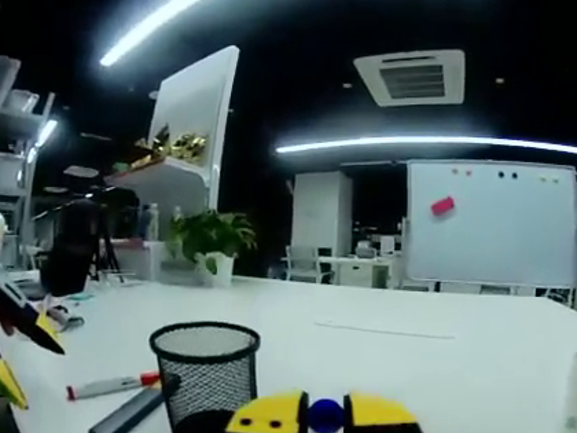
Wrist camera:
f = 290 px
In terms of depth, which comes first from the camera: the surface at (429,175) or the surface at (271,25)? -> the surface at (429,175)
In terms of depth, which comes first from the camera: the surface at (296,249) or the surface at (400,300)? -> the surface at (400,300)
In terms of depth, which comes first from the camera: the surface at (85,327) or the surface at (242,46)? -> the surface at (85,327)
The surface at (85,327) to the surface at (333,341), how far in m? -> 0.50 meters
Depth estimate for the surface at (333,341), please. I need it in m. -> 0.48 meters
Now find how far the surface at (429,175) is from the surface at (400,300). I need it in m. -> 0.71 meters
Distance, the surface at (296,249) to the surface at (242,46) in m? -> 2.53 meters
